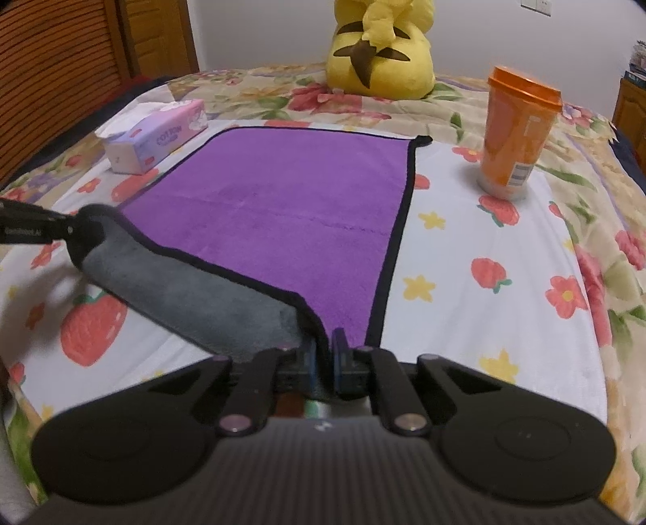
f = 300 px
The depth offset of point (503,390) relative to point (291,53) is -130.6 cm.
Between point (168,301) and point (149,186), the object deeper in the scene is point (149,186).
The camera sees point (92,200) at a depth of 31.6 cm.
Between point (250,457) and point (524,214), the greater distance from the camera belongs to point (524,214).
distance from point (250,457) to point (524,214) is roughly 31.9 cm
